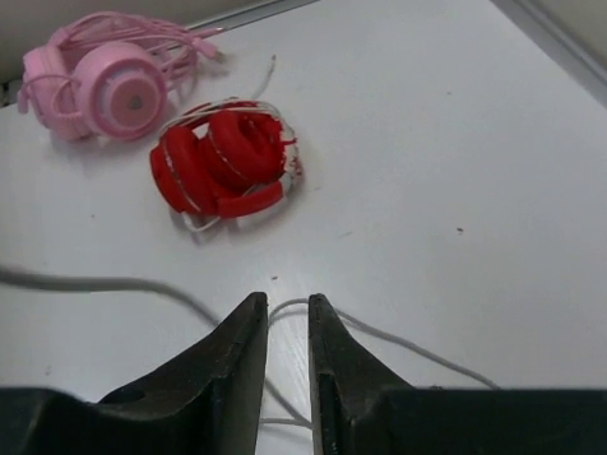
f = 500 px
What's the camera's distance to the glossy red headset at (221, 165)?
roughly 47.2 cm
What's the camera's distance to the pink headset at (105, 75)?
roughly 51.2 cm
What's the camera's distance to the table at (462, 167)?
roughly 51.0 cm
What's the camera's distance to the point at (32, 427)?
roughly 3.1 cm
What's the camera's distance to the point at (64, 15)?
roughly 67.9 cm
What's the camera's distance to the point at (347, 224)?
roughly 48.8 cm
